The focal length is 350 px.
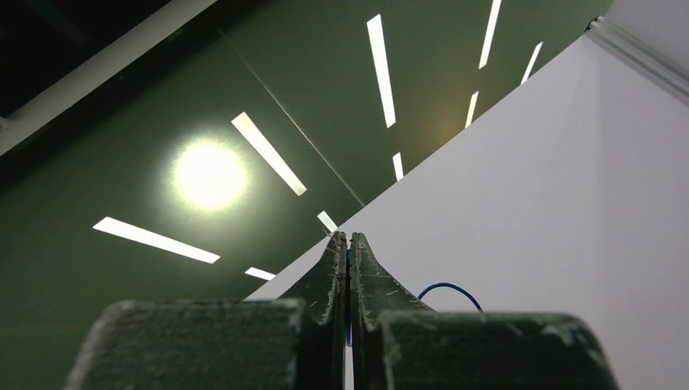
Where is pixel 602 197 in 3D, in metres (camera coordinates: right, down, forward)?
(0.491, 0.004, 0.677)

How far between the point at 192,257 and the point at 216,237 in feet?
0.29

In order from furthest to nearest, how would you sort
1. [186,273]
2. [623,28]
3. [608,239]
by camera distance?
[186,273] > [623,28] > [608,239]

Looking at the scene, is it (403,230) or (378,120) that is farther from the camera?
(378,120)

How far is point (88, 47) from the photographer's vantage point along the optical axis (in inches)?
45.21

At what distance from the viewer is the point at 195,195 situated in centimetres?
106.2

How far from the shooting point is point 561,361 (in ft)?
0.10

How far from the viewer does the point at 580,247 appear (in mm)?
659

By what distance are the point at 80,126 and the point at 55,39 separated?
267 millimetres

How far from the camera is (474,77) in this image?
1173 mm

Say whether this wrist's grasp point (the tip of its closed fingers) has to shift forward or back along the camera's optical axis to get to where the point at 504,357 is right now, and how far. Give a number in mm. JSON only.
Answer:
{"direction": "back", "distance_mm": 118}

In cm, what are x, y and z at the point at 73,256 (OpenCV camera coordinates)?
(-84.2, 18.7, 105.6)

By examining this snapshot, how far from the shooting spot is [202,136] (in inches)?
43.52

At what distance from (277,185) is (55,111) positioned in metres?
0.80

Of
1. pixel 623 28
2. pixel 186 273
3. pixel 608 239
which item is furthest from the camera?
pixel 186 273

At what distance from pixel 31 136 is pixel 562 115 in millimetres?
1583

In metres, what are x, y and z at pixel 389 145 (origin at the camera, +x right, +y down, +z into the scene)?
(0.128, -0.160, 1.142)

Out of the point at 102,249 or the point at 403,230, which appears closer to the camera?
the point at 403,230

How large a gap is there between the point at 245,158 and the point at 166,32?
0.54m

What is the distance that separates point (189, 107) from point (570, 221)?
3.635 feet

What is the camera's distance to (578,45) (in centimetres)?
77.6

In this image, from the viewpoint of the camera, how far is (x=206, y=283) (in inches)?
39.86

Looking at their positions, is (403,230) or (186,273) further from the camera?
(186,273)

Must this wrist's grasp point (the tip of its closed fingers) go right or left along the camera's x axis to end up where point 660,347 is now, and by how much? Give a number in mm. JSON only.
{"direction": "right", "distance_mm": 28}

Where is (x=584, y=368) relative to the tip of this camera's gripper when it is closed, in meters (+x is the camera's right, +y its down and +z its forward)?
(0.020, -0.004, -0.119)

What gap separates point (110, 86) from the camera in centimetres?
120.2

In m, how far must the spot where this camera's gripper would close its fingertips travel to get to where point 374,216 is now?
0.60
